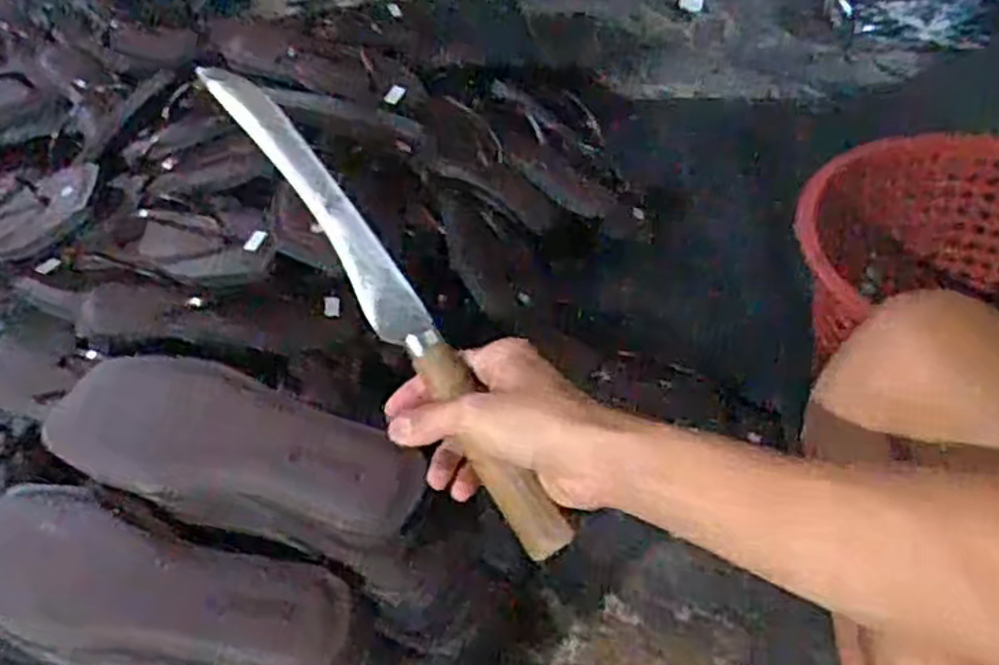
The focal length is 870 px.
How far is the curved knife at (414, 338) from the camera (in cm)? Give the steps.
Edges: (227, 73), (561, 552)
Physical span across the line of sight ≈ 34.2 cm
Apparent span = √((561 - 227)² + (552 - 73)²) = 584 px
Depth = focal length × physical span / apparent span = 870 × 34.2 / 584 = 50.9 cm
